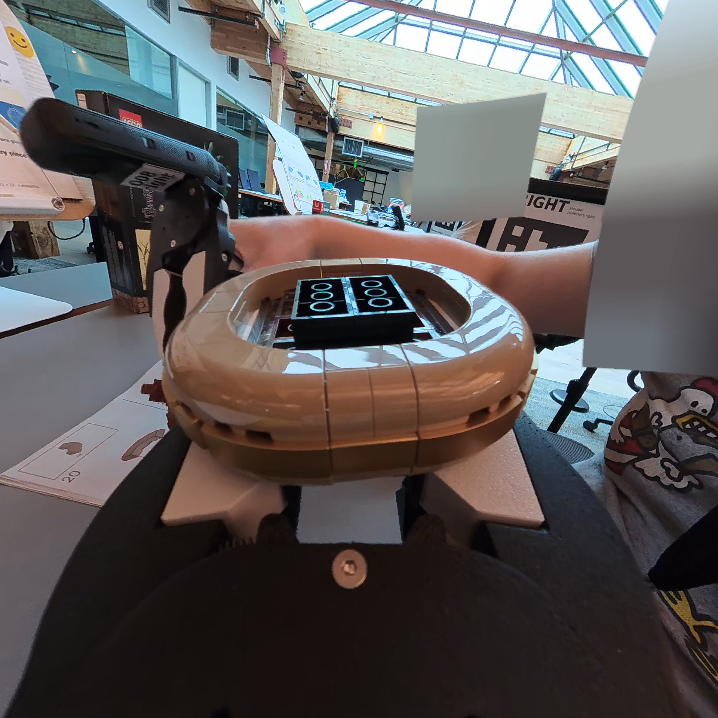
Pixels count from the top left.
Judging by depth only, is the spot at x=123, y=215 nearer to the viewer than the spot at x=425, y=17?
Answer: yes
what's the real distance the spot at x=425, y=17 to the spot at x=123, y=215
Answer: The direct distance between the spot at x=425, y=17 and the spot at x=123, y=215 works out to 6823mm.
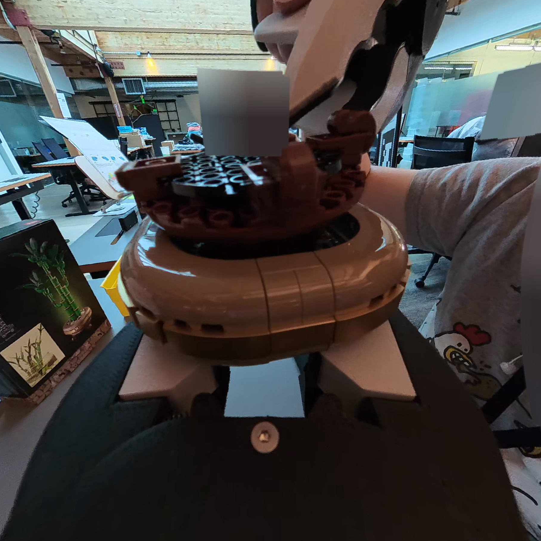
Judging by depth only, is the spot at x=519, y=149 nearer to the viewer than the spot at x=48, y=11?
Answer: yes
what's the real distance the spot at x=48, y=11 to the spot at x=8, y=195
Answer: The direct distance between the spot at x=48, y=11 and the spot at x=8, y=195 works out to 4804mm.
